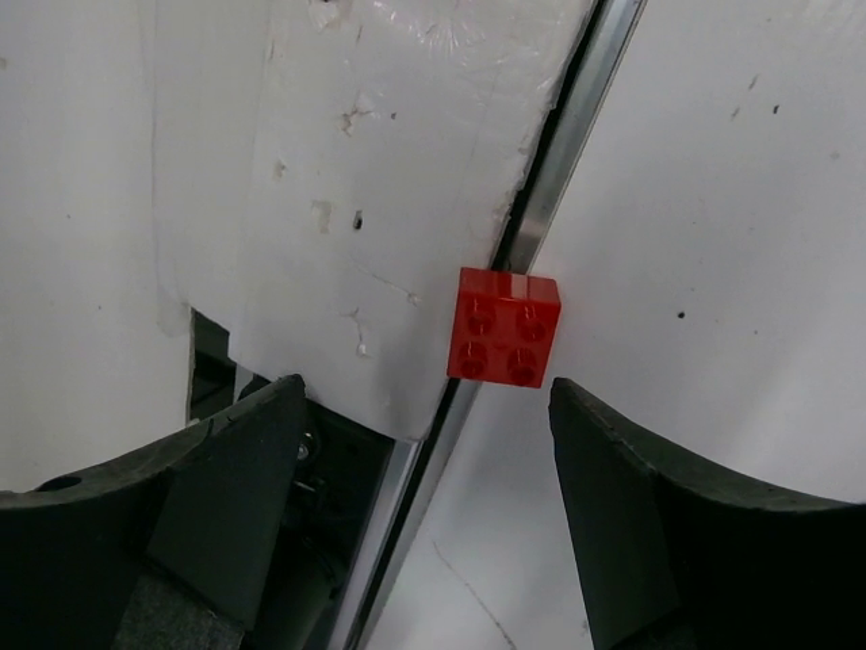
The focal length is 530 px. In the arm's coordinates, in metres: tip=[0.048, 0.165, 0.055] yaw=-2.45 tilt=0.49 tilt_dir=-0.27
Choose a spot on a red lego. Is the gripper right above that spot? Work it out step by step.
Red lego: at (504, 327)
Going straight down, the gripper lands at: (449, 347)
Error right in the image ≈ 0.017 m
Error up in the image ≈ 0.008 m
Image right, in the arm's axes = (cos(yaw), sin(yaw)) = (cos(-2.45), sin(-2.45)) = (-0.770, -0.638)
Image up, in the arm's axes = (-sin(yaw), cos(yaw)) = (0.638, -0.770)
Move = error right * image right + error up * image up = 0.017 * (-0.770, -0.638) + 0.008 * (0.638, -0.770) = (-0.008, -0.017) m
Target = tip + move = (0.048, 0.165) + (-0.008, -0.017) = (0.040, 0.148) m
Distance to move = sqrt((-0.008)^2 + (-0.017)^2) = 0.019 m
Lined up (within 0.02 m)? 0.019 < 0.02, so yes
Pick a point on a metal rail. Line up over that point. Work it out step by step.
Metal rail: at (568, 136)
Going straight down, the gripper lands at: (449, 347)
Error right in the image ≈ 0.029 m
Error up in the image ≈ 0.062 m
Image right, in the arm's axes = (cos(yaw), sin(yaw)) = (cos(-2.45), sin(-2.45)) = (-0.770, -0.638)
Image up, in the arm's axes = (-sin(yaw), cos(yaw)) = (0.638, -0.770)
Move = error right * image right + error up * image up = 0.029 * (-0.770, -0.638) + 0.062 * (0.638, -0.770) = (0.017, -0.066) m
Target = tip + move = (0.048, 0.165) + (0.017, -0.066) = (0.065, 0.099) m
Distance to move = sqrt(0.017^2 + (-0.066)^2) = 0.068 m
Lined up before the move (within 0.02 m)? 0.068 >= 0.02, so no
